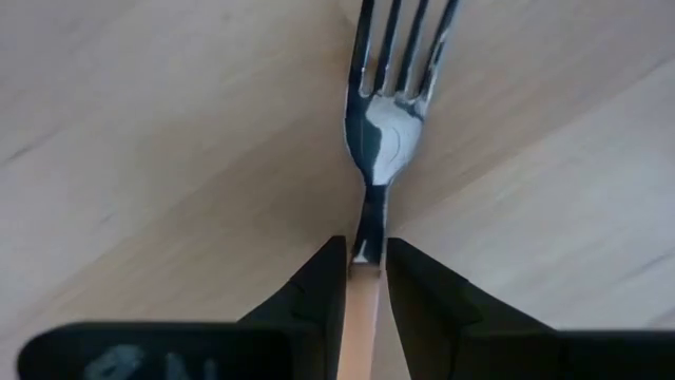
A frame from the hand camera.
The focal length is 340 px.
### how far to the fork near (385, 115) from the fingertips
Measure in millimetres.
42 mm

